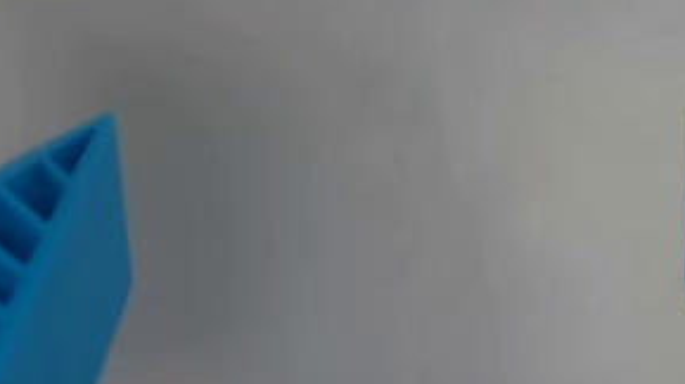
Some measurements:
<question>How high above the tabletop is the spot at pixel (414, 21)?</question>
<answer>about 0.0cm</answer>
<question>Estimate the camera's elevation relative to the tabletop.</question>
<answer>about 38.6cm</answer>
